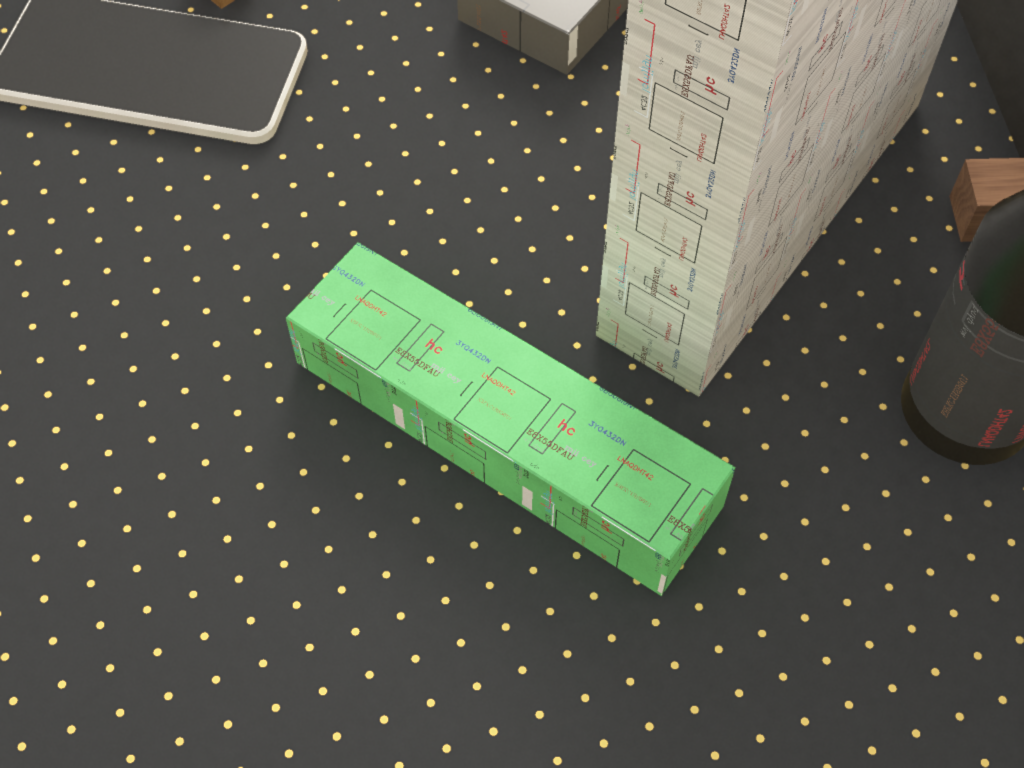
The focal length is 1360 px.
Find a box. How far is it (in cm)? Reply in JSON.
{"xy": [511, 416], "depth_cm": 54.3}
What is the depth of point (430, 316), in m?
0.57
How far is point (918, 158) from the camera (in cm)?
65.8
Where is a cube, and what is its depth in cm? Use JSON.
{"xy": [983, 190], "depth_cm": 61.4}
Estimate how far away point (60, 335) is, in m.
0.61
